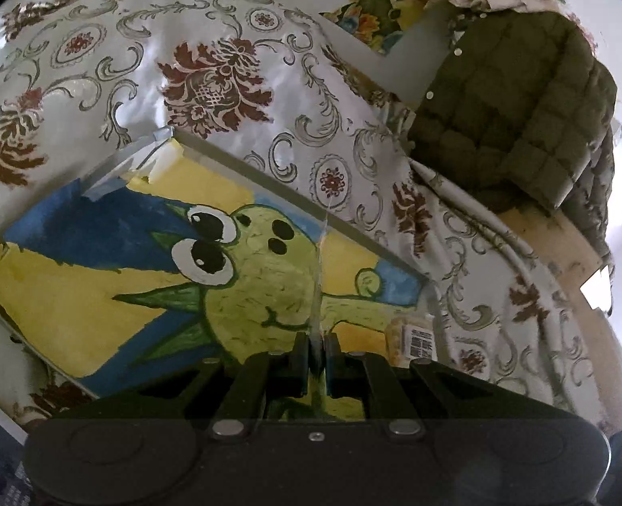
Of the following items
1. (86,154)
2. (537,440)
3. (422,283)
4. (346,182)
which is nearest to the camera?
(537,440)

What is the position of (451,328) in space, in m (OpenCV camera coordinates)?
(0.178, 0.094, 0.341)

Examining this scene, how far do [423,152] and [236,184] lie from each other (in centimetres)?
47.8

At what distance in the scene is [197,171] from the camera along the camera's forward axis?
0.281 metres

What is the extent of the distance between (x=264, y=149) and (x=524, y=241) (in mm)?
426

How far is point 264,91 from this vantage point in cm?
35.7

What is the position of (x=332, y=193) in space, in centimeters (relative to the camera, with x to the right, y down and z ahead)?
(2.8, -7.7, 38.5)

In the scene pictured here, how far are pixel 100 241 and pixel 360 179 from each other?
33.6cm

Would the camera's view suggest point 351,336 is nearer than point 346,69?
Yes

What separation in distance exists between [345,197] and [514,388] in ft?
1.068

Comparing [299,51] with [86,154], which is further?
[299,51]

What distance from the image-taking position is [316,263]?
29.7 cm

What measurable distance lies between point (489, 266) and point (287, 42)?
47.3cm

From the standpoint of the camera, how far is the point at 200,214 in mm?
259

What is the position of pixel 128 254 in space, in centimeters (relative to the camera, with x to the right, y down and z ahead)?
(-13.6, -0.1, 19.5)

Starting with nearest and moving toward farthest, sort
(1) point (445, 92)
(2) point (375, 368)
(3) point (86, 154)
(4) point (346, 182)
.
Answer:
(2) point (375, 368) → (3) point (86, 154) → (4) point (346, 182) → (1) point (445, 92)

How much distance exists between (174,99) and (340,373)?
13.30 inches

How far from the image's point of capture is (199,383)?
7.5 cm

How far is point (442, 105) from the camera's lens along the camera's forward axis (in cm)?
57.5

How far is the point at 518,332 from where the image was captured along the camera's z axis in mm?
319

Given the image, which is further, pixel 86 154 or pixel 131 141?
pixel 131 141

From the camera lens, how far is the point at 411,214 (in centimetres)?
47.7

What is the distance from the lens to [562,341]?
0.290 m
